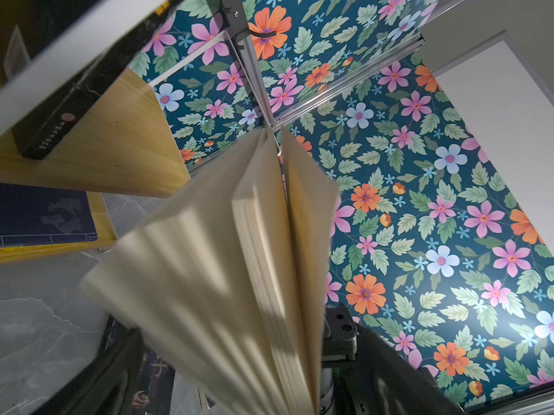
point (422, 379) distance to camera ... 0.070 metres
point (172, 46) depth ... 0.426 metres
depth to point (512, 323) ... 0.728 metres
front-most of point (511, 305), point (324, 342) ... point (324, 342)
